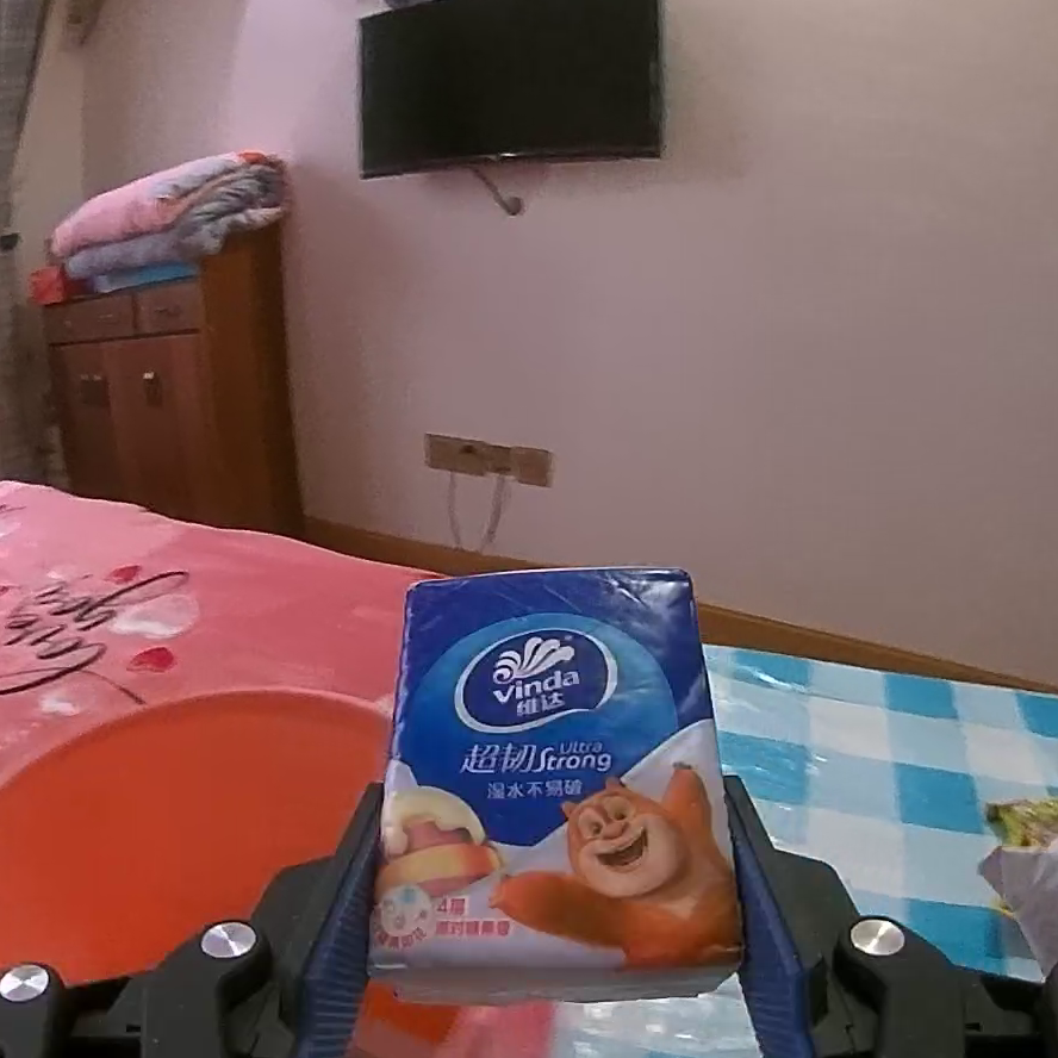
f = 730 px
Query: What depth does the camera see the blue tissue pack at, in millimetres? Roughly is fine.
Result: ~106 millimeters
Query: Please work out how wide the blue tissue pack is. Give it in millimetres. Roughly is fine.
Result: ~51 millimeters
